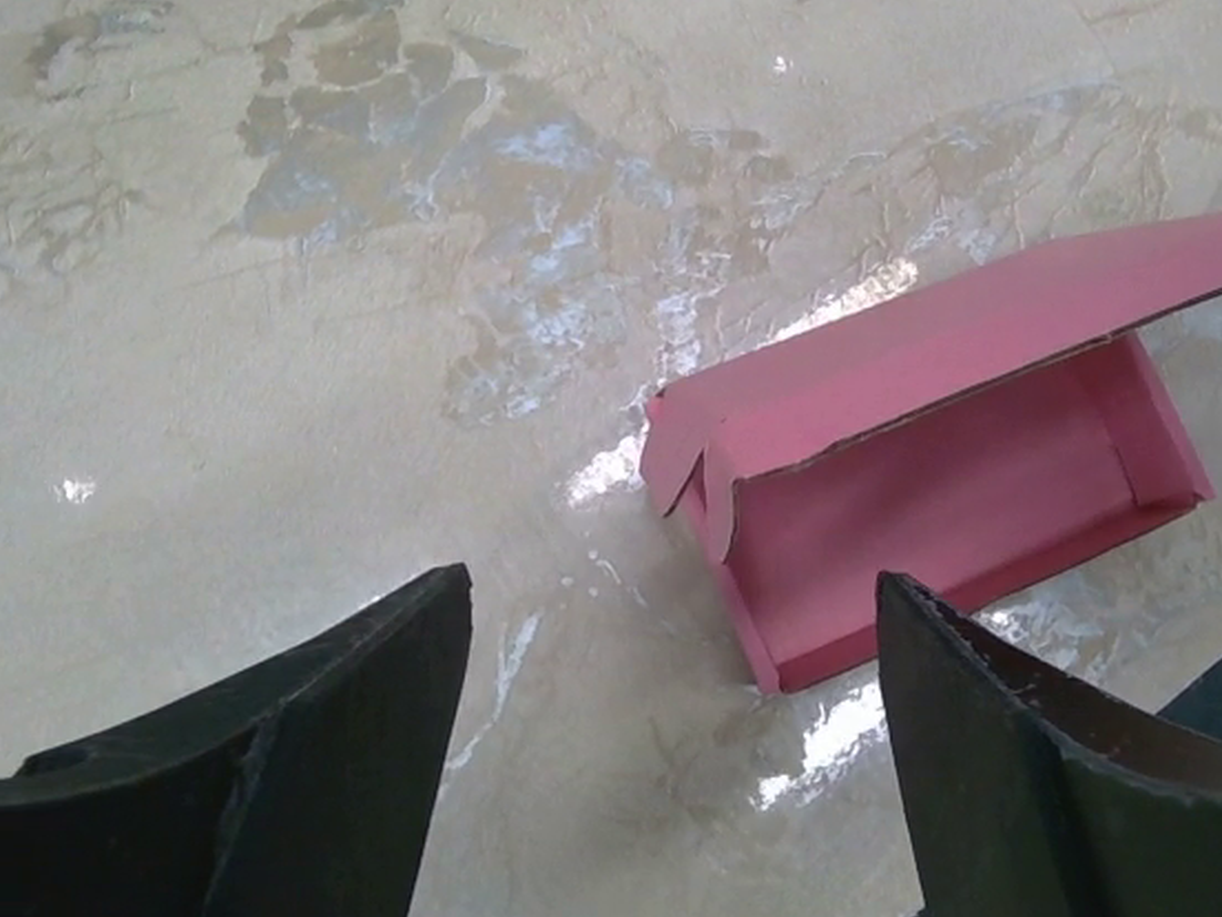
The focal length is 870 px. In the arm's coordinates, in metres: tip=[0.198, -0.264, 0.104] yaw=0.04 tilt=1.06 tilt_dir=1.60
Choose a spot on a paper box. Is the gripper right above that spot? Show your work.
Paper box: at (972, 435)
Where the gripper would land: (674, 608)
Gap right in the picture ≈ 0.086 m
Gap up in the picture ≈ 0.050 m
Picture right, in the arm's axes = (cos(yaw), sin(yaw)) = (cos(0.04), sin(0.04)) = (0.999, 0.040)
Picture up, in the arm's axes = (-sin(yaw), cos(yaw)) = (-0.040, 0.999)
Move = gap right × picture right + gap up × picture up = 0.086 × (0.999, 0.040) + 0.050 × (-0.040, 0.999) = (0.084, 0.053) m
Goal = tip + move = (0.198, -0.264) + (0.084, 0.053) = (0.282, -0.211) m
Length of the move = √(0.084² + 0.053²) = 0.099 m
Lined up (within 0.02 m)? 0.099 ≥ 0.02, so no
